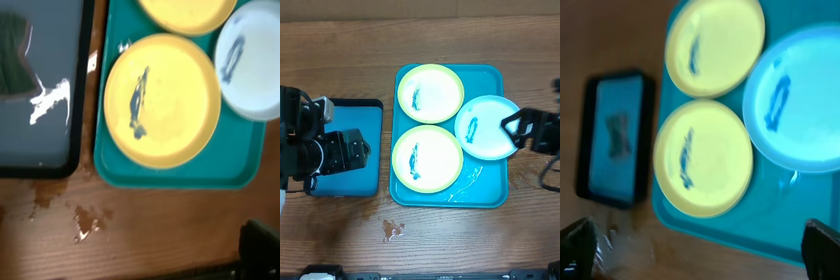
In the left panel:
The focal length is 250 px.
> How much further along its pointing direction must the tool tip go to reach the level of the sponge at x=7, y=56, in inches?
9.1 inches
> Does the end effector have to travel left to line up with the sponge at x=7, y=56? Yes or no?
yes
